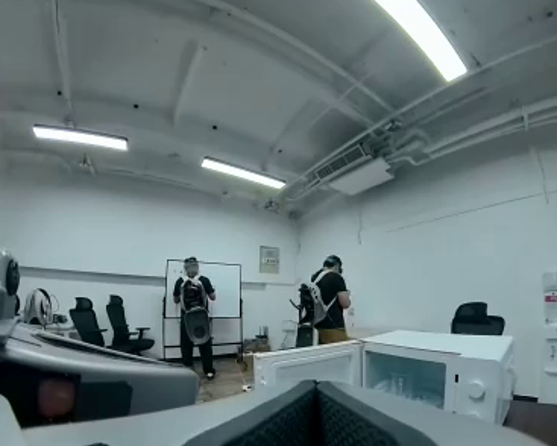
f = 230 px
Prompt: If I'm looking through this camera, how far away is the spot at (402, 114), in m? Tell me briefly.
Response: Estimated at 2.61 m.

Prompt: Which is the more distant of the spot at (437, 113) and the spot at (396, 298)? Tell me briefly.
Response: It would be the spot at (396, 298).

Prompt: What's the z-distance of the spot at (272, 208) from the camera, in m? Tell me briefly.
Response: I'd estimate 4.84 m.

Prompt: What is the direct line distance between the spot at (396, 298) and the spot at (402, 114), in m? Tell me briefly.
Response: Approximately 2.43 m.

